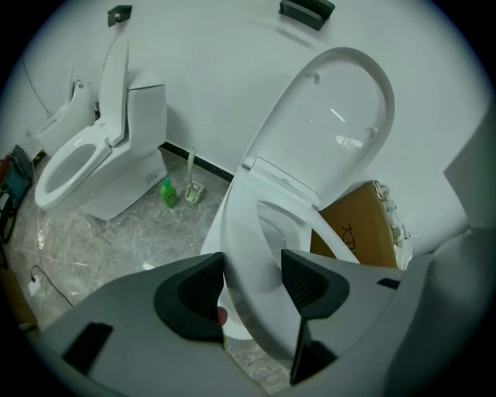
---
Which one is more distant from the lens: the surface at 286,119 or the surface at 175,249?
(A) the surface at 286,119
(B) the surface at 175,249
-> B
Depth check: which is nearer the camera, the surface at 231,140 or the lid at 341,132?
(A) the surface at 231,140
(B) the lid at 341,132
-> B
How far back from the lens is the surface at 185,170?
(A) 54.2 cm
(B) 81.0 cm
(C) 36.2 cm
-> B
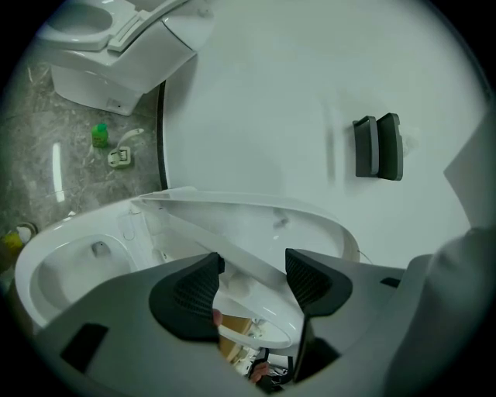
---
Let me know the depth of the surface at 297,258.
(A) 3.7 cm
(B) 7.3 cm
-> B
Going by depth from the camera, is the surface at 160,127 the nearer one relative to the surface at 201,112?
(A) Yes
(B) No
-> B
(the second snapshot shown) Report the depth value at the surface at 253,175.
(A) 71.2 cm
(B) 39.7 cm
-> B
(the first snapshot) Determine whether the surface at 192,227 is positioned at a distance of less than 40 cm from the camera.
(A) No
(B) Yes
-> A
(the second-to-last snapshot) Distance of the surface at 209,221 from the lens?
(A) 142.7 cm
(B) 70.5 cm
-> B
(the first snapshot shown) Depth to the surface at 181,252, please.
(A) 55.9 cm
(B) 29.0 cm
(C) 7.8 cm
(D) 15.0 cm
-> A
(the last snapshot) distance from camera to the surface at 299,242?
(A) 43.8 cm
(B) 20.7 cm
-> B
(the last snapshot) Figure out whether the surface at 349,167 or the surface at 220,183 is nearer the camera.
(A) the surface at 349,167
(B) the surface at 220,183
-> A
